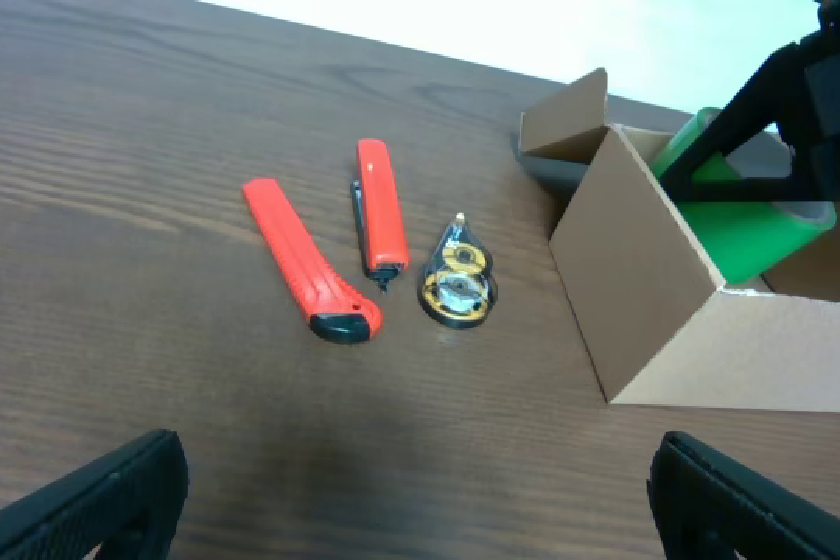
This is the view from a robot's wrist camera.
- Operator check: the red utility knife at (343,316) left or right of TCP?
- Left
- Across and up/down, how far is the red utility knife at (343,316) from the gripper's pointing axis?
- Left: 3.7 centimeters, down: 6.1 centimeters
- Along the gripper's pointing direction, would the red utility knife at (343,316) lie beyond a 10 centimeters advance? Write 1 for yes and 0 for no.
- 1
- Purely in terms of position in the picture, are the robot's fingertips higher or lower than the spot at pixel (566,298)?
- Lower
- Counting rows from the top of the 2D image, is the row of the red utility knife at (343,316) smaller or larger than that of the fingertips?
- Smaller
